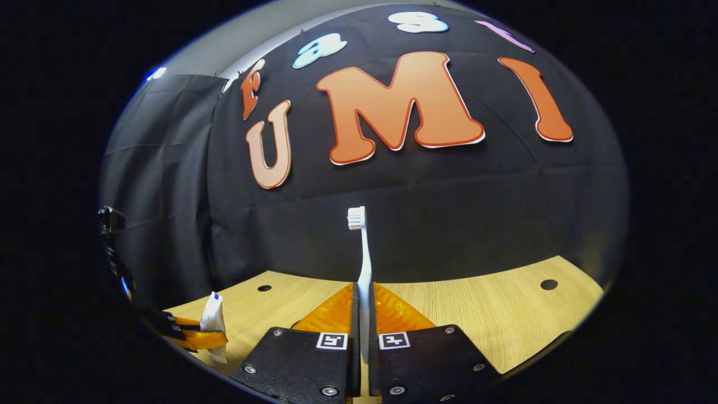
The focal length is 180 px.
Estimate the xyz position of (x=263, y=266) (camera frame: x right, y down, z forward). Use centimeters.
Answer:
(-42.8, 29.8, 67.2)

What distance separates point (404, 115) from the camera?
328 mm

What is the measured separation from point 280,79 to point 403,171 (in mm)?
561

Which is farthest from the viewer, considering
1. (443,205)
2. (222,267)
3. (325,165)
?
(222,267)

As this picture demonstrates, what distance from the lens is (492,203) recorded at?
316 mm

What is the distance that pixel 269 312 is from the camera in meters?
0.359

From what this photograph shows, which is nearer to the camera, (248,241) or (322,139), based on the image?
(322,139)

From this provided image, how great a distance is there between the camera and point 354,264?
19.70 inches

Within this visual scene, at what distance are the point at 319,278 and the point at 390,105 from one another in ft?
2.072

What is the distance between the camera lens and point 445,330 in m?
0.057

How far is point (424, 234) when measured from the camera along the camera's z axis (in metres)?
0.398

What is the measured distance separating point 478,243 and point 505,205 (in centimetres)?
12.1

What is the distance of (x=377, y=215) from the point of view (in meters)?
0.430

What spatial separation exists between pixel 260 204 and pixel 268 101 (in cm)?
43.2

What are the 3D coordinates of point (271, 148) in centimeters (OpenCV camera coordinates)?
(-28.7, -21.6, 50.5)

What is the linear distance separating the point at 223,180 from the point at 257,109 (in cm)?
36.6

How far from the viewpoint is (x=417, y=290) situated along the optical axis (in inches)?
16.23

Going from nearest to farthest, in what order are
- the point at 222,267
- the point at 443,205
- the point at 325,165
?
the point at 443,205, the point at 325,165, the point at 222,267

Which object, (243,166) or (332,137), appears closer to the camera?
(332,137)

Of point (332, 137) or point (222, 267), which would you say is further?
point (222, 267)

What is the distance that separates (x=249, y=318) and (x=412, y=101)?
28.21 inches

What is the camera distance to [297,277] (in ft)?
1.976

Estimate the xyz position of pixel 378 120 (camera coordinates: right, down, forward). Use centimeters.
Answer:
(4.2, -21.7, 35.3)
